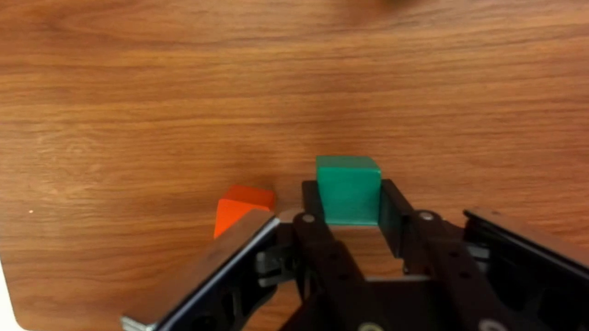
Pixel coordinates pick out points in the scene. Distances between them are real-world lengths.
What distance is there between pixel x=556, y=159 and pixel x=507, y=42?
7.5 centimetres
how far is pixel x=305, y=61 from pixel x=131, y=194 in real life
14.5 centimetres
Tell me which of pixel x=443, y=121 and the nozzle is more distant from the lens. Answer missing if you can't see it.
missing
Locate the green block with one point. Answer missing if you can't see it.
x=349, y=195
